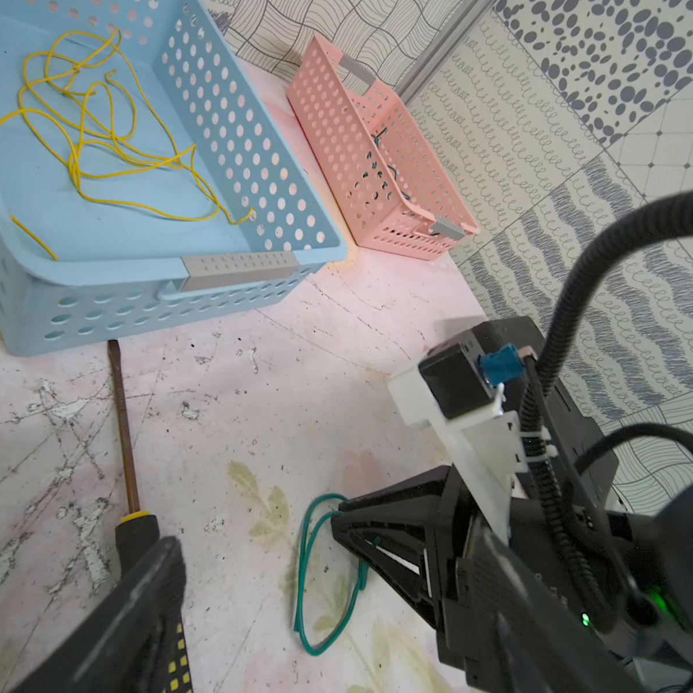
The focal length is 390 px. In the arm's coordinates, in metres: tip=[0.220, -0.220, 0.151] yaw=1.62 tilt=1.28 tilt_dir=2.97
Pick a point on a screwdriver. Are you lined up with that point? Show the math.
Screwdriver: pixel (136, 530)
Where the gripper would land, going straight down: (143, 630)
Gap right in the picture ≈ -0.020 m
Gap up in the picture ≈ 0.032 m
Picture right, in the arm's axes = (cos(yaw), sin(yaw)) = (cos(1.62), sin(1.62)) = (-0.049, 0.999)
Picture up, in the arm's axes = (-sin(yaw), cos(yaw)) = (-0.999, -0.049)
Move = gap right * picture right + gap up * picture up = -0.020 * (-0.049, 0.999) + 0.032 * (-0.999, -0.049) = (-0.031, -0.022) m
Goal = tip + move = (0.220, -0.220) + (-0.031, -0.022) = (0.189, -0.242) m
Distance to move = sqrt((-0.031)^2 + (-0.022)^2) = 0.038 m
Lined up (within 0.02 m)? 0.038 >= 0.02, so no
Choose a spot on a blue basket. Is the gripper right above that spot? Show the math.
Blue basket: pixel (144, 272)
Where the gripper would land, going straight down: (143, 630)
Gap right in the picture ≈ -0.062 m
Gap up in the picture ≈ 0.106 m
Picture right, in the arm's axes = (cos(yaw), sin(yaw)) = (cos(1.62), sin(1.62)) = (-0.049, 0.999)
Picture up, in the arm's axes = (-sin(yaw), cos(yaw)) = (-0.999, -0.049)
Move = gap right * picture right + gap up * picture up = -0.062 * (-0.049, 0.999) + 0.106 * (-0.999, -0.049) = (-0.103, -0.067) m
Goal = tip + move = (0.220, -0.220) + (-0.103, -0.067) = (0.117, -0.287) m
Distance to move = sqrt((-0.103)^2 + (-0.067)^2) = 0.123 m
Lined up (within 0.02 m)? 0.123 >= 0.02, so no
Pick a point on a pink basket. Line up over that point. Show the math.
Pink basket: pixel (402, 205)
Where the gripper would land, going straight down: (143, 630)
Gap right in the picture ≈ 0.141 m
Gap up in the picture ≈ 0.367 m
Picture right, in the arm's axes = (cos(yaw), sin(yaw)) = (cos(1.62), sin(1.62)) = (-0.049, 0.999)
Picture up, in the arm's axes = (-sin(yaw), cos(yaw)) = (-0.999, -0.049)
Move = gap right * picture right + gap up * picture up = 0.141 * (-0.049, 0.999) + 0.367 * (-0.999, -0.049) = (-0.374, 0.123) m
Goal = tip + move = (0.220, -0.220) + (-0.374, 0.123) = (-0.154, -0.097) m
Distance to move = sqrt((-0.374)^2 + 0.123^2) = 0.394 m
Lined up before moving (within 0.02 m)? 0.394 >= 0.02, so no
